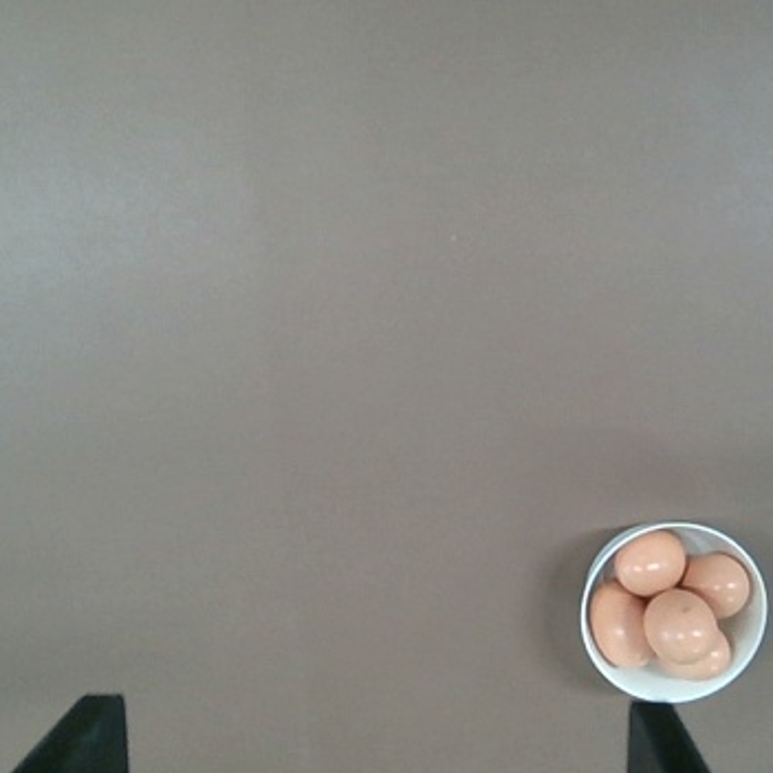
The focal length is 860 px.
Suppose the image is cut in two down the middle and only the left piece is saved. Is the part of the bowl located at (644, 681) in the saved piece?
no
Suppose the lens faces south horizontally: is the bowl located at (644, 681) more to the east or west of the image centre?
west
